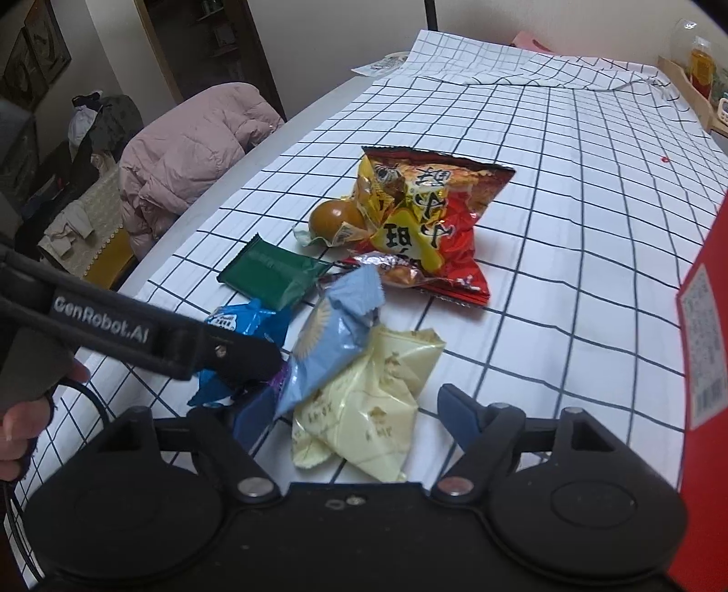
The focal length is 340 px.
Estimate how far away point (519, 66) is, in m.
0.523
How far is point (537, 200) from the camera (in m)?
0.256
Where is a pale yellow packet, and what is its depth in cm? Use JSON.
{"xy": [362, 416], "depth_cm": 13.4}
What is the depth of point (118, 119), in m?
1.246
